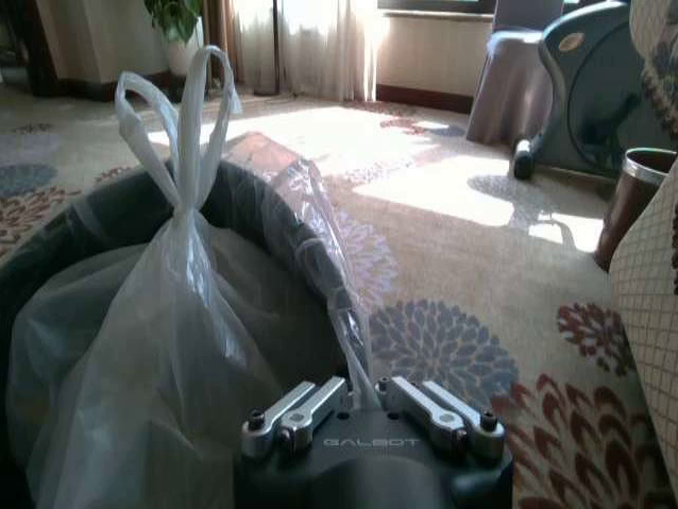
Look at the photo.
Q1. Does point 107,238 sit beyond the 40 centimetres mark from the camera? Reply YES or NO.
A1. NO.

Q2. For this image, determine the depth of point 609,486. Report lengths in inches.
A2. Around 22.4 inches.

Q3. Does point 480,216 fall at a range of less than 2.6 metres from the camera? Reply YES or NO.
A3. YES.

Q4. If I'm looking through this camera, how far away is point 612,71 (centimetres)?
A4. Around 143.8 centimetres.

